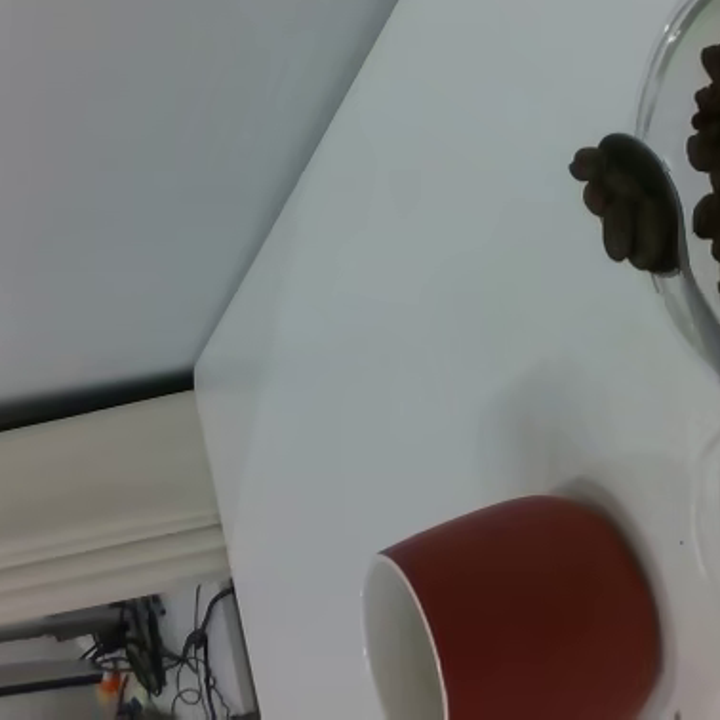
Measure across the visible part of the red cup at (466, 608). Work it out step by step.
Physical span ≈ 10.7 cm
Opposite edges: (364, 608), (654, 608)
Span in pixels = 654 - 364 = 290 px
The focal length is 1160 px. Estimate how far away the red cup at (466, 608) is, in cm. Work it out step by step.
Distance from the camera = focal length * physical span / span in pixels = 1160 * 10.7 / 290 = 42.8 cm
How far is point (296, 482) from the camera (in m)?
0.80
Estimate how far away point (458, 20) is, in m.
0.50
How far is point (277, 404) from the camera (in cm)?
82.2
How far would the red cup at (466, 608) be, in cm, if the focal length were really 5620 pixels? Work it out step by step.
Distance from the camera = focal length * physical span / span in pixels = 5620 * 10.7 / 290 = 207.4 cm
